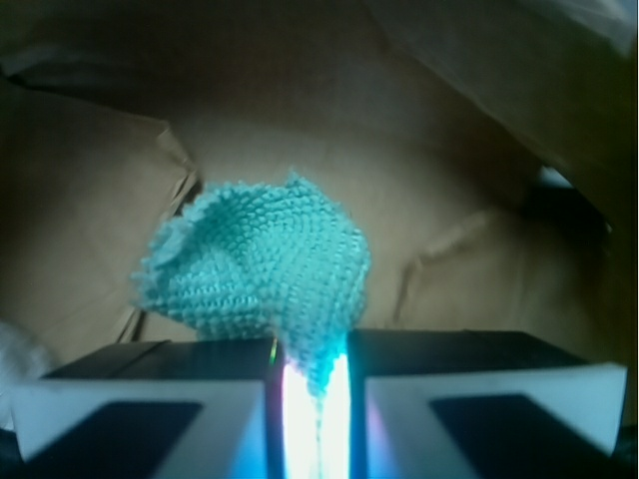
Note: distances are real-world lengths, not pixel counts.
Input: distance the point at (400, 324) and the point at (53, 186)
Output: It's about 15.6 cm.
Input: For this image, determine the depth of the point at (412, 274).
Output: That's 13.7 cm.
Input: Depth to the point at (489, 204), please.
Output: Approximately 13.9 cm.
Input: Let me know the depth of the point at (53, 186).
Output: I'd say 13.1 cm.
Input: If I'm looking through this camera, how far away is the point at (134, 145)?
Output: That's 13.6 cm.
